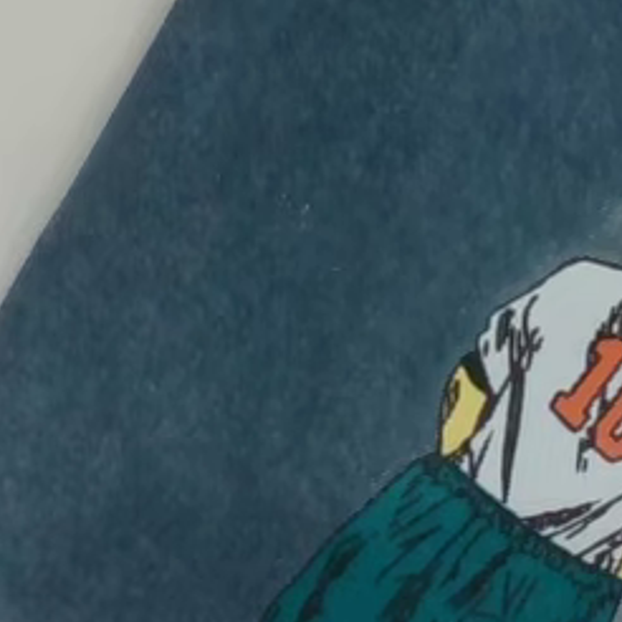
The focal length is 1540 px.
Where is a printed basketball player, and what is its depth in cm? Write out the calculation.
Position in the image: (597, 418)
Edge pixels: (410, 465), (611, 619)
Apparent size = √((611 - 410)² + (619 - 465)²) = 253 px
True size ≈ 5.1 cm
Distance = focal length × true size / apparent size = 1540 × 5.1 / 253 = 31.0 cm
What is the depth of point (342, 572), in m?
0.308
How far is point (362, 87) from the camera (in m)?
0.321
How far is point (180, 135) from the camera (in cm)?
31.7
